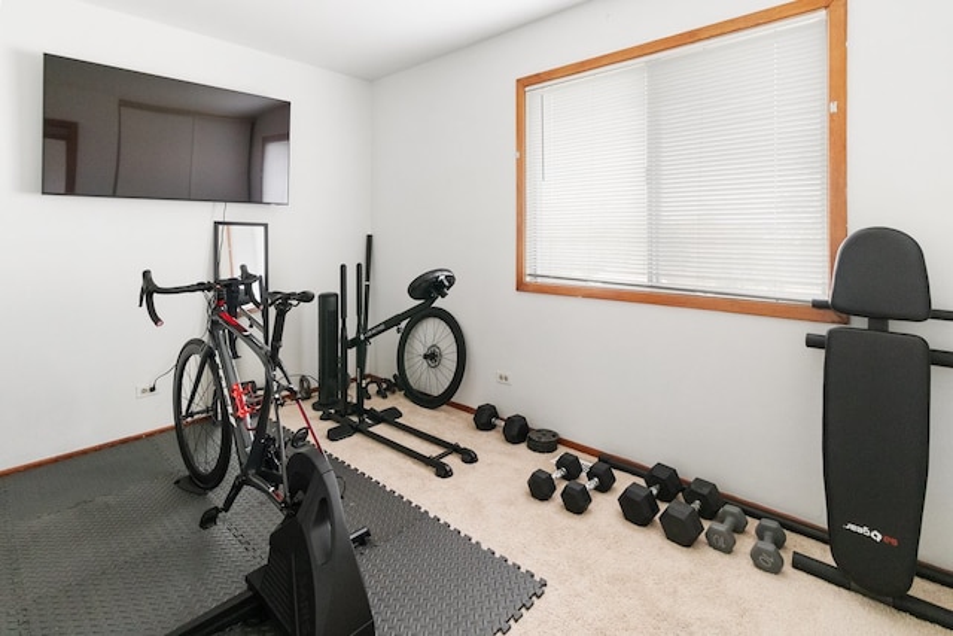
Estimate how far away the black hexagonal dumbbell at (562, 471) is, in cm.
263.3
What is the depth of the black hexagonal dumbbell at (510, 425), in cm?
341.9
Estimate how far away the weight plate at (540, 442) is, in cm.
321.4
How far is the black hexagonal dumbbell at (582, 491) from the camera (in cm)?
252.3
